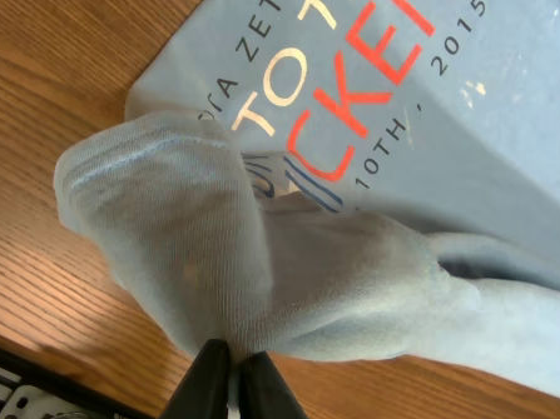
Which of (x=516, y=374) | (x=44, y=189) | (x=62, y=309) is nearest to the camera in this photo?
(x=44, y=189)

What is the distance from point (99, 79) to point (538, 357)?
47.6 cm

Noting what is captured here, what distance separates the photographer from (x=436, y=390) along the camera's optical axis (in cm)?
41.9

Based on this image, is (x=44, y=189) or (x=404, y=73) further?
(x=404, y=73)

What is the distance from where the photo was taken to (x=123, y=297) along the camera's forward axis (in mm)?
311

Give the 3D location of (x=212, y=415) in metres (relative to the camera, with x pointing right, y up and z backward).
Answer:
(-0.011, -0.033, -0.064)

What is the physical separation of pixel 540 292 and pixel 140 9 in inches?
16.63

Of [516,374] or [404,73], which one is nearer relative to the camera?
[404,73]

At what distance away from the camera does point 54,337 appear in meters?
0.305

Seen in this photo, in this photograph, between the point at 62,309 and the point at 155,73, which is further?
the point at 62,309

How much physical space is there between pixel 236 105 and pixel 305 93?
5.1 cm

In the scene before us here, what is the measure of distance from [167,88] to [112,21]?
0.177 ft

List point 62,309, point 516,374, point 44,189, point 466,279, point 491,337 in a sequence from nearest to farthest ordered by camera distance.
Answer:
point 44,189 → point 62,309 → point 466,279 → point 491,337 → point 516,374

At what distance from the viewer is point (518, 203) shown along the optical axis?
0.376m

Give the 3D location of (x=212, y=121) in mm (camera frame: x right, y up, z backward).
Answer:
(-48, 61, -281)

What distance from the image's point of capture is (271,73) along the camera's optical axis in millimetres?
289

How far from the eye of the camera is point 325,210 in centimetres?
32.7

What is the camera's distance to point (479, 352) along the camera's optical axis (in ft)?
1.348

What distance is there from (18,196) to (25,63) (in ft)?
0.301

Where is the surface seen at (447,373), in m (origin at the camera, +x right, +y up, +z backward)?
(0.164, -0.162, -0.416)

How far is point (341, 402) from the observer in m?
0.394

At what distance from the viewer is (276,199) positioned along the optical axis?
313mm

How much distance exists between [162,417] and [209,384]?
0.040 feet
